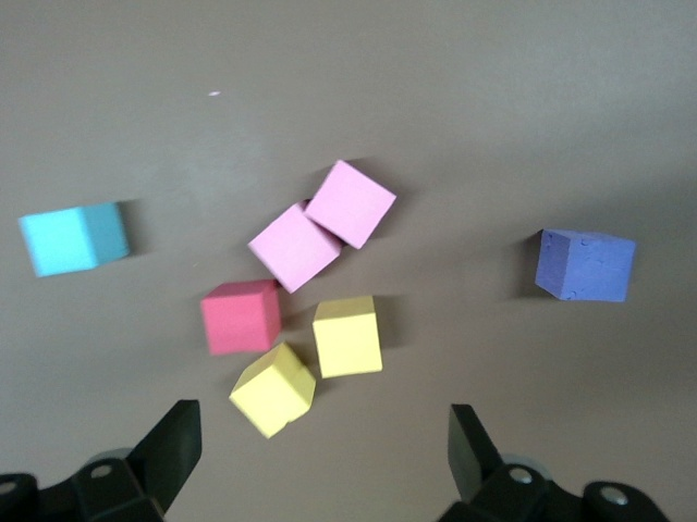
### Toward the darker pink block at (241, 312): must the purple block at (350, 203) shift left or right in the frame? Return JSON.
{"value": "left"}

### Is a gripper opening of 200 mm wide enough to fit around the yellow block at (274, 390)? Return JSON.
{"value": true}

### Is the purple block at (350, 203) too wide for fingers limited to a 100 mm opening? Return JSON.
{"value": false}

